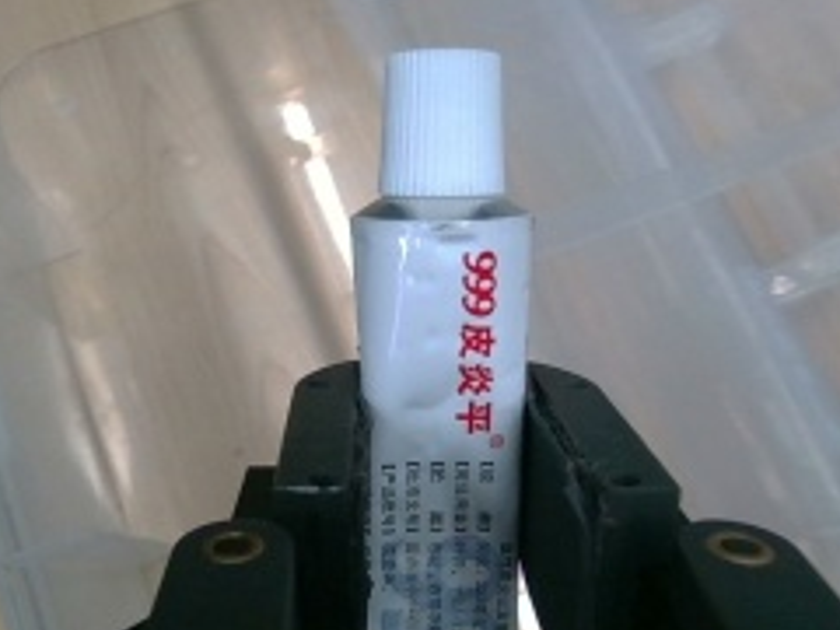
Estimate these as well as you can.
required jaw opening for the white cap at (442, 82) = 14 mm
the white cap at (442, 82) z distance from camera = 90 mm
